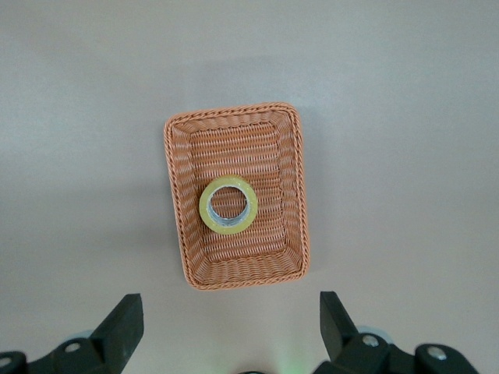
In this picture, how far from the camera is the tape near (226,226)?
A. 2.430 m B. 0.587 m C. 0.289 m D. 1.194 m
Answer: B
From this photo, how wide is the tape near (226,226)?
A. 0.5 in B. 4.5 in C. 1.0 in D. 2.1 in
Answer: B
